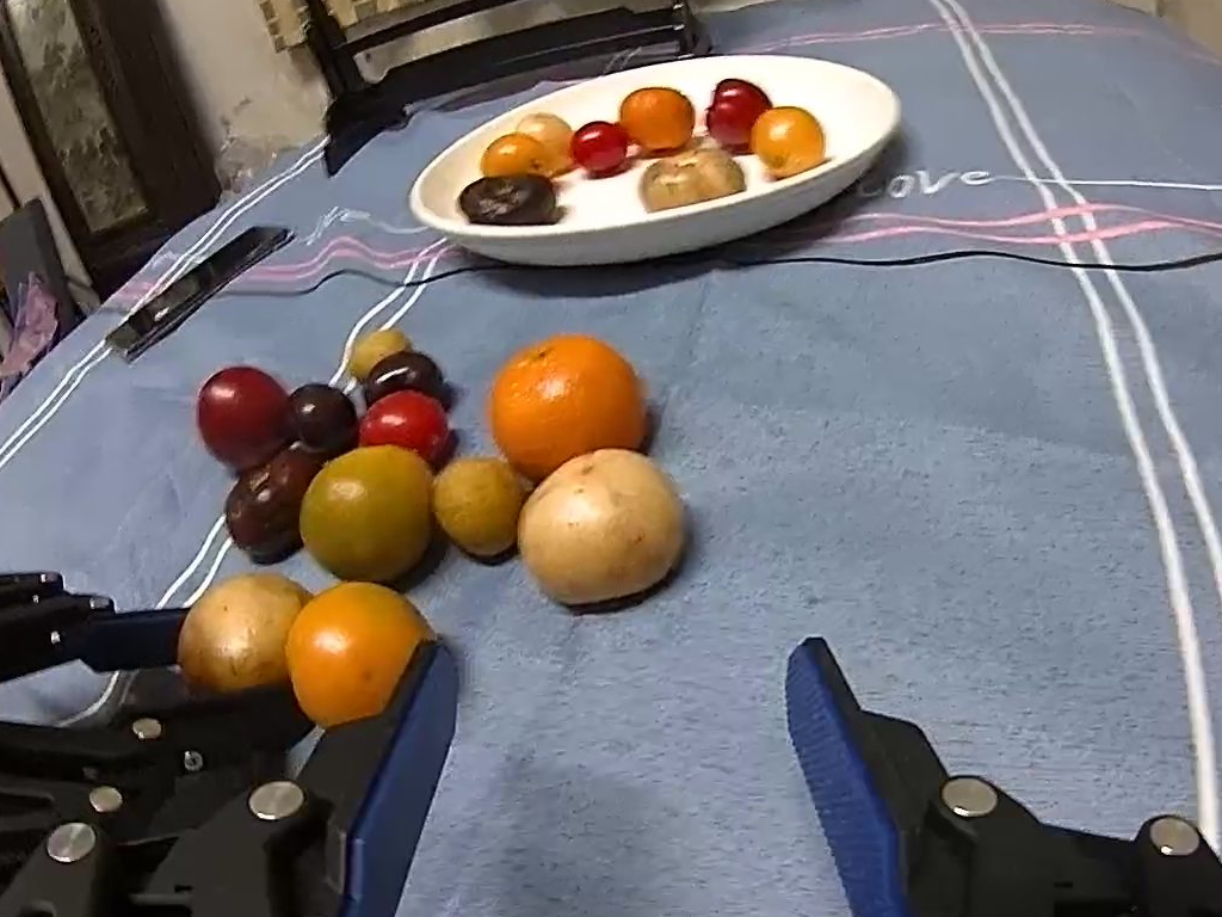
<question>Looking from the bottom of the picture upward, is the glossy orange fruit at x=656, y=118 seen earlier than the pale yellow fruit at x=604, y=528?
a) no
b) yes</question>
<answer>a) no</answer>
<question>Cropping away the lower part of the picture bit by bit, which of the glossy orange fruit at x=656, y=118 or the pale yellow fruit at x=604, y=528 is the last to remain?
a) the glossy orange fruit
b) the pale yellow fruit</question>
<answer>a) the glossy orange fruit</answer>
